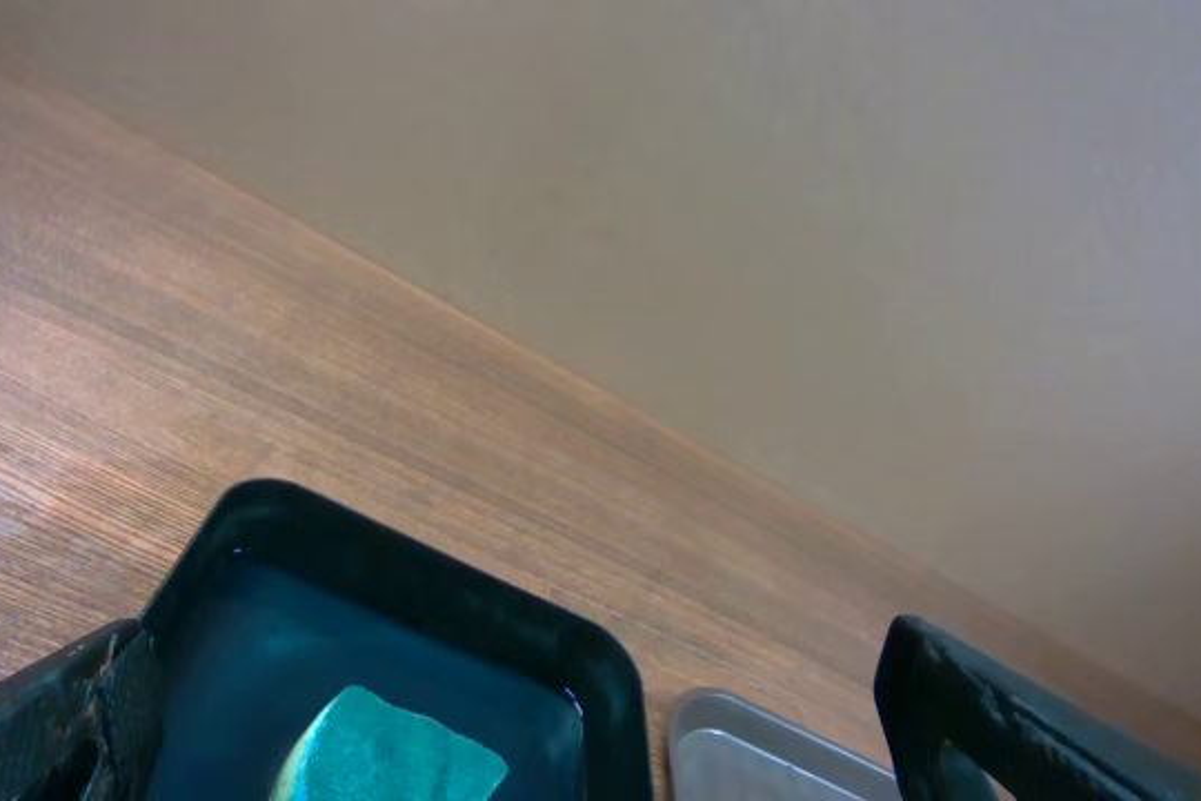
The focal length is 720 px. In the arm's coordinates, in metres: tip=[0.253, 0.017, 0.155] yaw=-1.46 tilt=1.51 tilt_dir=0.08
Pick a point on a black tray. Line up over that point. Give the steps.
Black tray: at (408, 590)
Where the gripper would land: below the image
Gap right in the image ≈ 0.031 m
Gap up in the image ≈ 0.161 m
Image right, in the arm's axes = (cos(yaw), sin(yaw)) = (cos(-1.46), sin(-1.46)) = (0.111, -0.994)
Image up, in the arm's axes = (-sin(yaw), cos(yaw)) = (0.994, 0.111)
Move = gap right × image right + gap up × image up = 0.031 × (0.111, -0.994) + 0.161 × (0.994, 0.111) = (0.163, -0.013) m
Goal = tip + move = (0.253, 0.017) + (0.163, -0.013) = (0.416, 0.004) m
Distance to move = √(0.163² + (-0.013)²) = 0.164 m
Lined up already (within 0.02 m)? 0.164 ≥ 0.02, so no
